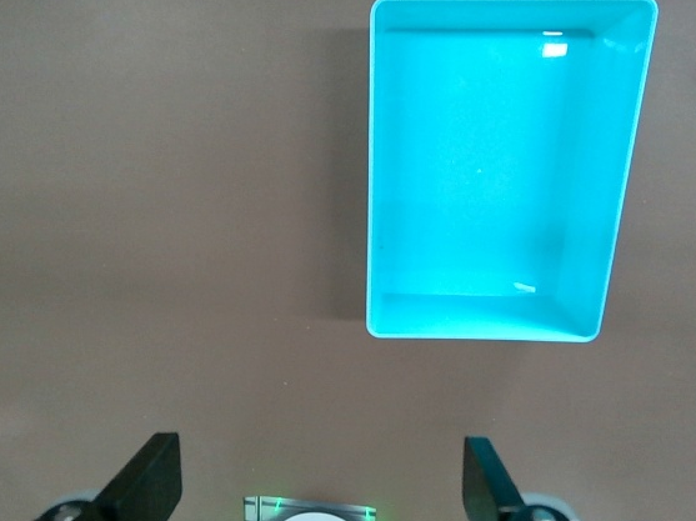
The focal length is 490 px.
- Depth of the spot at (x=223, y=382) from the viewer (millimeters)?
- 656 mm
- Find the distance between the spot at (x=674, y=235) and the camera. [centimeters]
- 55.5 cm
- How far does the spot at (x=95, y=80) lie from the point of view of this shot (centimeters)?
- 54.8 cm
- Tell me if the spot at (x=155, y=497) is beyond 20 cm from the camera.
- nope
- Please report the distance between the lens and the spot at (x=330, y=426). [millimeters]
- 665 mm
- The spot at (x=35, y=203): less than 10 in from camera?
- nope
